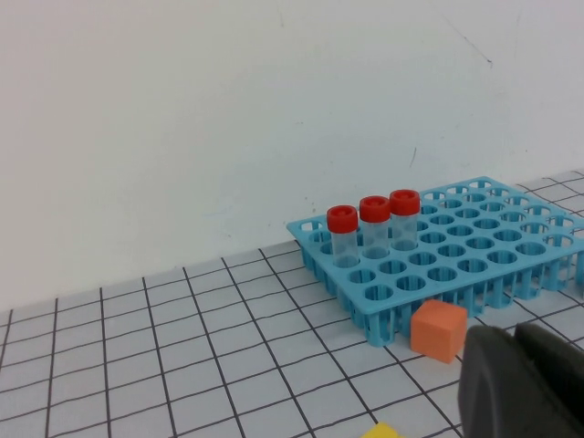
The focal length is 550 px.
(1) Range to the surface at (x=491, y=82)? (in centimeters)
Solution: about 74.0 centimeters
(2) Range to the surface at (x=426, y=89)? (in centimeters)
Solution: about 70.9 centimeters
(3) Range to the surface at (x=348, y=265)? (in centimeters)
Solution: about 53.7 centimeters
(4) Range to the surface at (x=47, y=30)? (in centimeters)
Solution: about 53.7 centimeters
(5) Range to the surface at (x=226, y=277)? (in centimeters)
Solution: about 64.4 centimeters
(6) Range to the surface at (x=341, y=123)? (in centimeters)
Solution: about 68.4 centimeters
